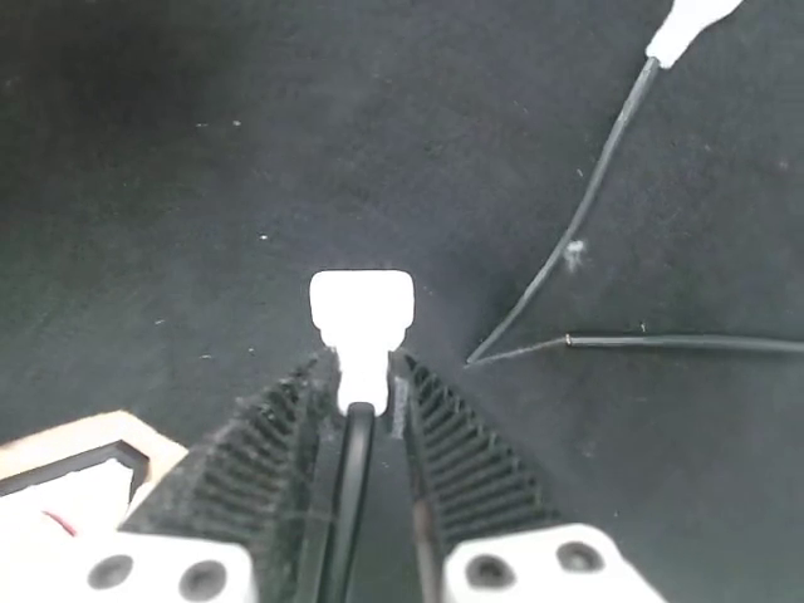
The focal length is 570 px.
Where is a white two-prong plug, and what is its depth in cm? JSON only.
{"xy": [362, 320], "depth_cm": 13.1}
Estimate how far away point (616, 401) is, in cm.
23.8
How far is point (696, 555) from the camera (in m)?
0.263
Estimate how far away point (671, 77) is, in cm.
20.7
